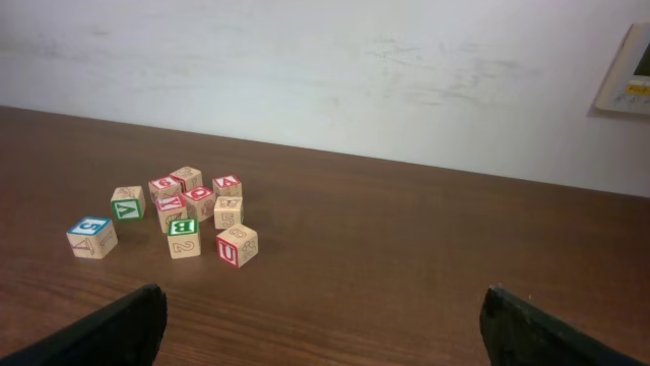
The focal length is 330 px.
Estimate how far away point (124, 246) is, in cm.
36.6
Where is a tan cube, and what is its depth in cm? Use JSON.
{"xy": [128, 201], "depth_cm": 39.6}
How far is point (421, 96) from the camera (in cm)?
58.2
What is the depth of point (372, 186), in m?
0.542
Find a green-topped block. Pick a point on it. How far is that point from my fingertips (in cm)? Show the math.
Where the fingertips would meet: pixel (321, 302), depth: about 9.5 cm
Green-topped block: pixel (183, 237), depth: about 34.8 cm
Forward = object depth - fingertip depth = 34.8 - 9.5 = 25.3 cm
Right of the fingertips: about -14.7 cm
Down from the fingertips: about 2.4 cm
Straight-line distance = sqrt(forward^2 + right^2 + down^2) = sqrt(25.3^2 + (-14.7)^2 + 2.4^2) = 29.4 cm
